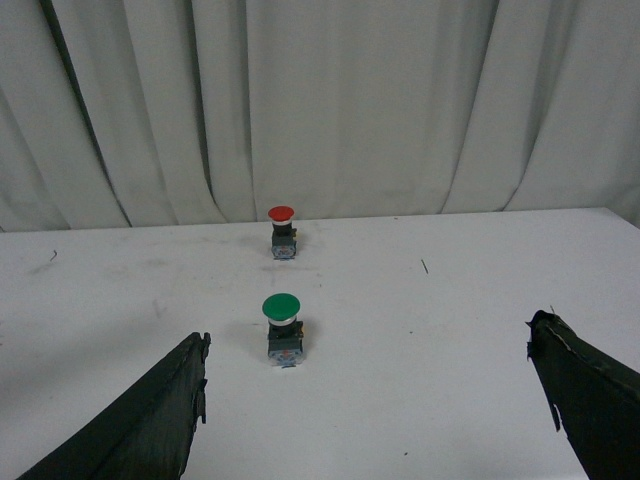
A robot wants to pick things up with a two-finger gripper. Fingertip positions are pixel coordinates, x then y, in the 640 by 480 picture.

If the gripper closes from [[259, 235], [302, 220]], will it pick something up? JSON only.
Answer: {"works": true}

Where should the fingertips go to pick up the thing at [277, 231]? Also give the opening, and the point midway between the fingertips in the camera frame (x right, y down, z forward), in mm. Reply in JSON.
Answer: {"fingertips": [[263, 229], [301, 228]], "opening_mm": 59, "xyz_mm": [-61, -25, 630]}

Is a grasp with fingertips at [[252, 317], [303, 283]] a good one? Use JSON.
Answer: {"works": false, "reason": "slips"}

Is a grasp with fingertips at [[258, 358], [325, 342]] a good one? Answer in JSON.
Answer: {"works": false, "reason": "misses"}

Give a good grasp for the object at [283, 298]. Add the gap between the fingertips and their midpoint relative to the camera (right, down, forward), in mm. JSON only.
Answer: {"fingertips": [[255, 326], [310, 326]], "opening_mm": 61, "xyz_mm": [-41, 89, 436]}

